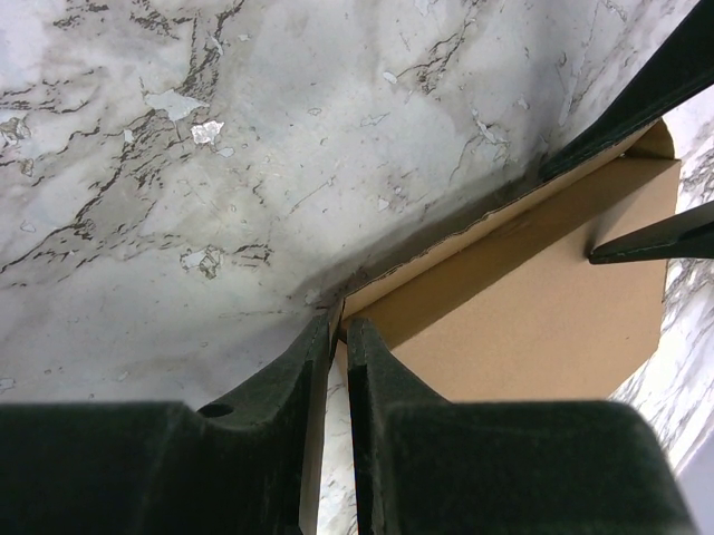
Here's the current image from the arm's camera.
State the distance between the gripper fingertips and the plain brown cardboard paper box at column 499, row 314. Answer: 6.9 cm
